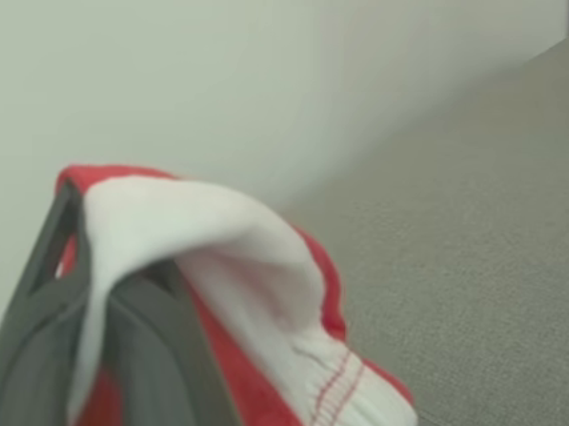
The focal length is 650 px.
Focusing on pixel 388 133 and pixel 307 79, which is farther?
pixel 388 133

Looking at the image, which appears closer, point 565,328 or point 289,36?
point 565,328

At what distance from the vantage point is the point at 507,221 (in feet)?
2.430

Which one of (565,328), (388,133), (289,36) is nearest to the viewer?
(565,328)

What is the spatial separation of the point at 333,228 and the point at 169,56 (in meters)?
0.271

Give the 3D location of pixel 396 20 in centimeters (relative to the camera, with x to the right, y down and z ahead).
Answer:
(17.8, -31.5, 111.9)

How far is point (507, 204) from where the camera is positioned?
30.44 inches

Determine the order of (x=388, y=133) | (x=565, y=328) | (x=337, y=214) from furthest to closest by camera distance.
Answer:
(x=388, y=133), (x=337, y=214), (x=565, y=328)

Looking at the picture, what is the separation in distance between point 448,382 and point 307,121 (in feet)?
1.729

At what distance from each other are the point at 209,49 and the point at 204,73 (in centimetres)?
3.1

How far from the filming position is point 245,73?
2.818 ft

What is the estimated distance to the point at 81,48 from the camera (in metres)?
0.649

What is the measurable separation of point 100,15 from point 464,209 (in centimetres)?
44.3

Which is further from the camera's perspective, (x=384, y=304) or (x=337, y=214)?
(x=337, y=214)

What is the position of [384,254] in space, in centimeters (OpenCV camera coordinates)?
(9.4, 4.0, 68.8)

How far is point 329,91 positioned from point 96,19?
1.437 ft

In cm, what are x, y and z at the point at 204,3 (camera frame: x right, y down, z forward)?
(-9.2, -25.6, 77.6)

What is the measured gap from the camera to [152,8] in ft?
2.343

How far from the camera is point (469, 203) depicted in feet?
2.571

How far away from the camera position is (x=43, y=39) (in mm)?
609

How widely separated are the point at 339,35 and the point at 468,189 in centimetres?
32.8

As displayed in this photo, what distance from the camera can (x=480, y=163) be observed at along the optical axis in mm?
869

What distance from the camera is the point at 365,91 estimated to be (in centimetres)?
108.4
